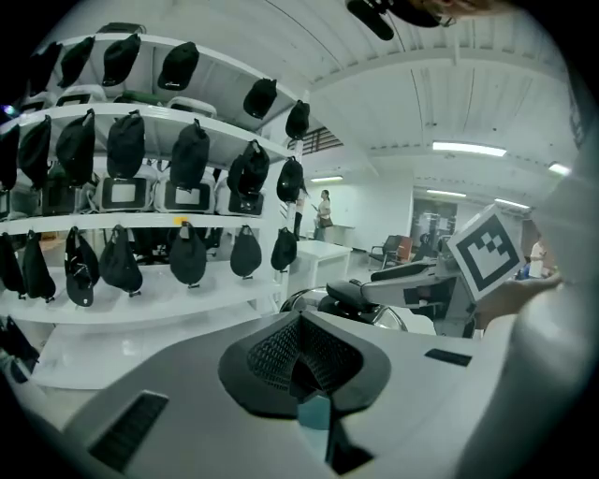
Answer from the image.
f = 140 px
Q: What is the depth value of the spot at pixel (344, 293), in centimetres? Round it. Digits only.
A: 22
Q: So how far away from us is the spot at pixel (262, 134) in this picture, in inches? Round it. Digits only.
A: 46
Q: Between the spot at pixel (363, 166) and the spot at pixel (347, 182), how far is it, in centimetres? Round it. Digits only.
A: 73
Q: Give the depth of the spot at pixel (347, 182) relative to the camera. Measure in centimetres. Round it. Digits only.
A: 416
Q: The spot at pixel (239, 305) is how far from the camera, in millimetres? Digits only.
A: 1283
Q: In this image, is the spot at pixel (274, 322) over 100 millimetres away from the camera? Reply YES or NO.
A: NO.
